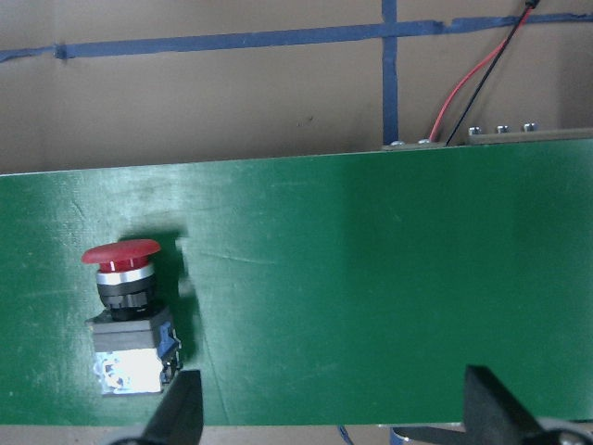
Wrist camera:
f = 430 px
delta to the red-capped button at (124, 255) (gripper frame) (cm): 10.4 left; 3.3 up; 7.1 forward
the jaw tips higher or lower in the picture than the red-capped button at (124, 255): lower
